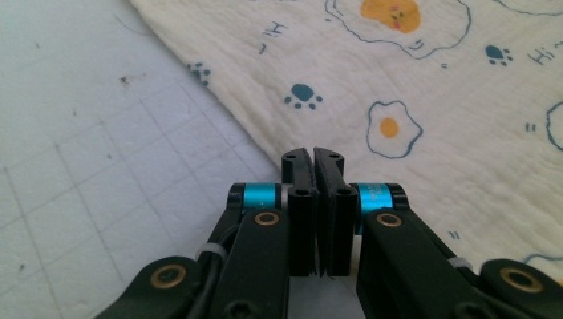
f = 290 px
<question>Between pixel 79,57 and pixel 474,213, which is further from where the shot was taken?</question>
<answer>pixel 79,57</answer>
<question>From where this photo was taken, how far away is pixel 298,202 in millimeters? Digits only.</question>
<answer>77</answer>
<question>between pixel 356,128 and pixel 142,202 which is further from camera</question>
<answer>pixel 356,128</answer>
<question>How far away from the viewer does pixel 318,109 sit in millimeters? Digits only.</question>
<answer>138</answer>
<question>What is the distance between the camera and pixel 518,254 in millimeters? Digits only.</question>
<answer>108</answer>
